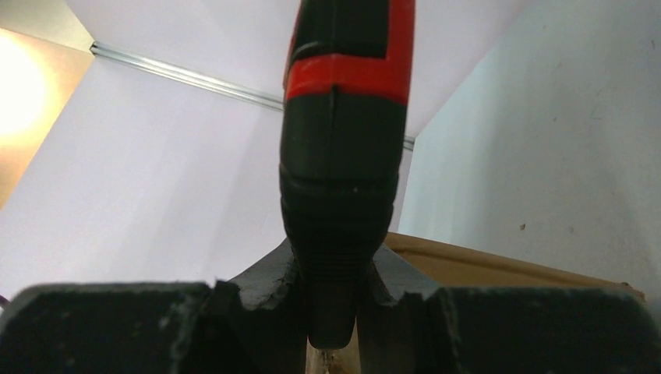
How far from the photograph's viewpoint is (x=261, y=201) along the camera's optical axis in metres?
0.89

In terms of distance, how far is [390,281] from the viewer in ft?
0.27

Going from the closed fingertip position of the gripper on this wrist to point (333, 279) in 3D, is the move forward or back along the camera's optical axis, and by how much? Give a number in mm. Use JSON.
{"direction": "back", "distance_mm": 65}

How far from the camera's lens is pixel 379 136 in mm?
61

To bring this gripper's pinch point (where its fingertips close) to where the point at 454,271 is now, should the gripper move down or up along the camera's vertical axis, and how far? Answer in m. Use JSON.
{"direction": "down", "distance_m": 0.033}

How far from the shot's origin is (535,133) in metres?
0.40

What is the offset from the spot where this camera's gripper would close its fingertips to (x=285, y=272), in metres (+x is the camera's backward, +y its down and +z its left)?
(0.060, 0.005, 0.012)

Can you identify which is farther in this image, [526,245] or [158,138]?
[158,138]

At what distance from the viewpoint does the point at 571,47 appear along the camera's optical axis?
0.38 metres

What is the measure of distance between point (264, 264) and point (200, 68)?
0.94 meters

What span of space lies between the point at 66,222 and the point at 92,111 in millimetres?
300

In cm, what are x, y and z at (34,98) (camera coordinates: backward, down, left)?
(-132.4, -35.5, 119.3)

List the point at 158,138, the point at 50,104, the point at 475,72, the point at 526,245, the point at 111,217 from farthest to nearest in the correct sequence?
the point at 50,104 > the point at 158,138 > the point at 111,217 > the point at 475,72 > the point at 526,245

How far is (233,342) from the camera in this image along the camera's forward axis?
1.81 inches

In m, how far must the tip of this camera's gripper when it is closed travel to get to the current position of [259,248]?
0.74

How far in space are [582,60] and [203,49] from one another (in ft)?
2.56

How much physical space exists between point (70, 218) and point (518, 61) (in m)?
0.99

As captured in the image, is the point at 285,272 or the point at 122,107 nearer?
the point at 285,272

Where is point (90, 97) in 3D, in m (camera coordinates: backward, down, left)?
(-0.891, -0.243, 0.652)

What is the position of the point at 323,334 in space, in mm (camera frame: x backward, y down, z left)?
(-105, 46, 3)

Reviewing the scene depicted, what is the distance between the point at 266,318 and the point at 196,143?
92.4 centimetres

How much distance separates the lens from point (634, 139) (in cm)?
26.5

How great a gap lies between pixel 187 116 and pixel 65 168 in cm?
31.9

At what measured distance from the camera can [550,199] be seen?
33.9 cm

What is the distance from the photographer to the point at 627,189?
257mm

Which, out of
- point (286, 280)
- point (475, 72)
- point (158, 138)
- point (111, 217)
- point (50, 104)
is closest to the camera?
point (286, 280)
